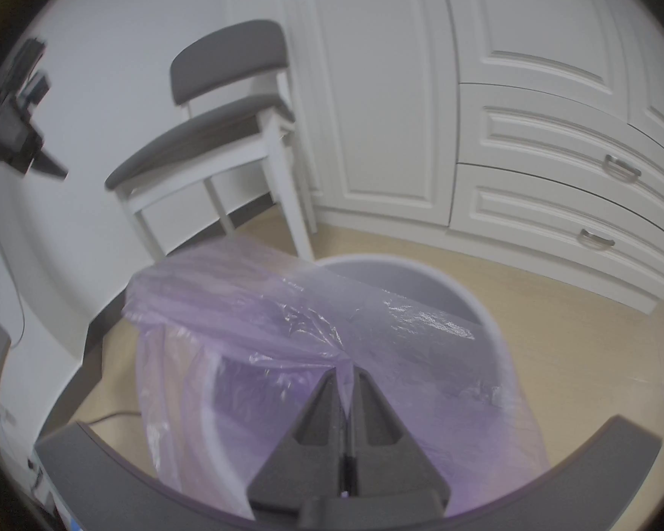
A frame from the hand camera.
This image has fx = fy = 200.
What's the range from the camera to the spot at (297, 224)? 0.36 m
As seen in the photo, which lies farther from the camera: the spot at (319, 132) or the spot at (401, 145)? The spot at (319, 132)
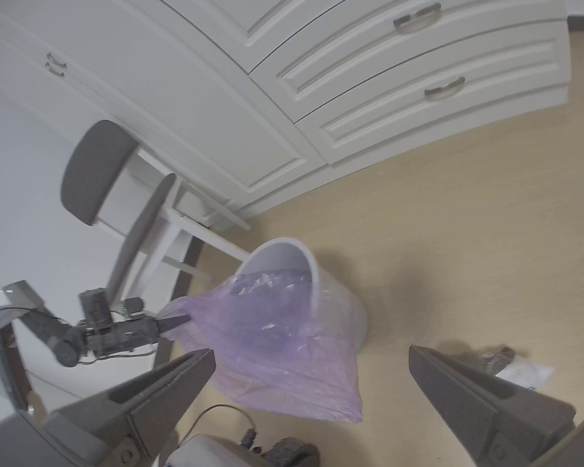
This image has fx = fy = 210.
What's the range from the camera to the spot at (277, 188)? 0.82 m
As seen in the photo, which lies farther from the camera: the spot at (451, 73) or the spot at (488, 306)? The spot at (451, 73)
